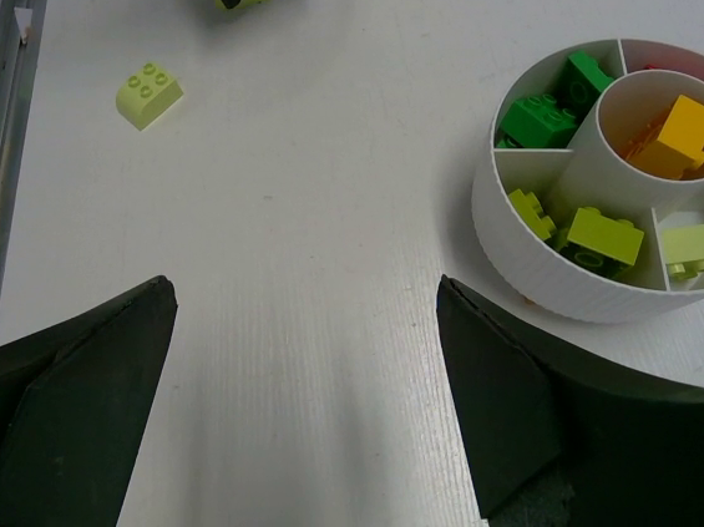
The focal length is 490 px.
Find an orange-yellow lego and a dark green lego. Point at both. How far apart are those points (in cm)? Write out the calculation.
Orange-yellow lego: at (669, 147), depth: about 22.0 cm
Dark green lego: at (583, 81), depth: about 27.1 cm
Gap in the image plane: about 4.8 cm
Depth gap = 27.1 - 22.0 = 5.1 cm
Total distance = sqrt(gap in the image plane^2 + depth gap^2) = sqrt(4.8^2 + 5.1^2) = 7.0 cm
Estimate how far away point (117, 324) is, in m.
0.11
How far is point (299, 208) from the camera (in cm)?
35.6
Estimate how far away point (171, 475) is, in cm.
29.7
